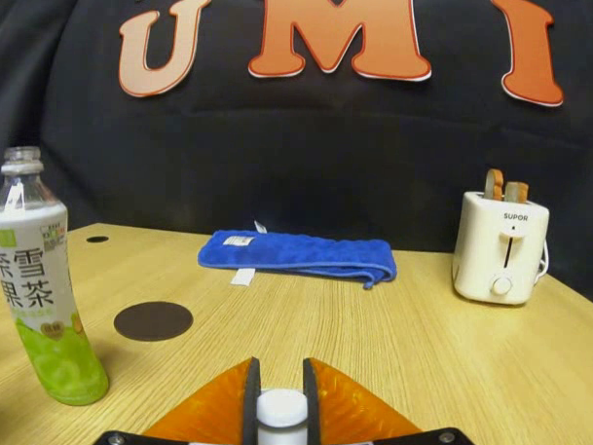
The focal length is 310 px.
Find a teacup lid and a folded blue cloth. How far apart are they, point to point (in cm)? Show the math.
Teacup lid: at (281, 408), depth ~ 10.4 cm
Folded blue cloth: at (298, 255), depth ~ 50.7 cm
Gap across the image ~ 4.3 cm
Depth gap = 50.7 - 10.4 = 40.3 cm
Straight-line distance = sqrt(gap across the image**2 + depth gap**2) = sqrt(4.3**2 + 40.3**2) = 40.5 cm
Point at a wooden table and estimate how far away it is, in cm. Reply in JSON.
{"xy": [431, 355], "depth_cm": 25.2}
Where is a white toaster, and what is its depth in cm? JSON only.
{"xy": [500, 247], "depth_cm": 32.6}
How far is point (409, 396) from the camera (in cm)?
19.7
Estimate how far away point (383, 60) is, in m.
0.488
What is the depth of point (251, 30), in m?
0.538
